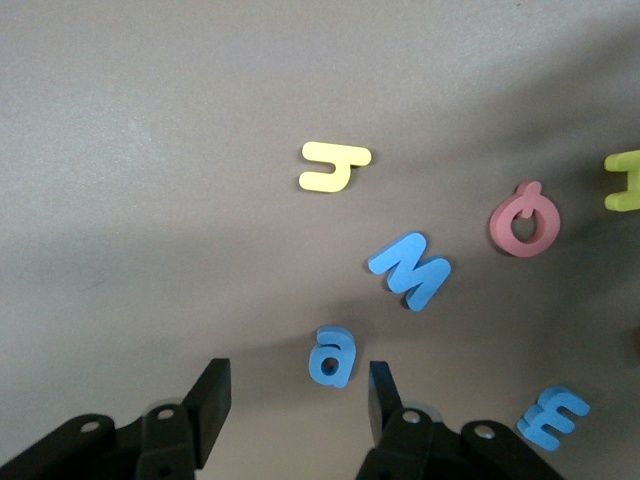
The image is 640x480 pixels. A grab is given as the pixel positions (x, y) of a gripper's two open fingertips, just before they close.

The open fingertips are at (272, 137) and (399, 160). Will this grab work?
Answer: Yes

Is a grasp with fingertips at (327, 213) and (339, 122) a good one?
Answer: Yes

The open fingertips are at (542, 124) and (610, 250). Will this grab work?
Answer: No

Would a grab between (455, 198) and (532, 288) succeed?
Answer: No

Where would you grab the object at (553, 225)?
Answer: [[502, 272], [548, 164]]

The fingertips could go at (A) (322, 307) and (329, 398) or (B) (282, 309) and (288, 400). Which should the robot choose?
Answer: A

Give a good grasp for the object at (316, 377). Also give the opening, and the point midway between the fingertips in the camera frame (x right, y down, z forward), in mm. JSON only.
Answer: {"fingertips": [[291, 349], [371, 356]], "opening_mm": 46, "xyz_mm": [5, 62, 219]}

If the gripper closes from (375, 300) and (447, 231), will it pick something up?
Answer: Yes

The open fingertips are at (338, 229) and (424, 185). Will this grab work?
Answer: No

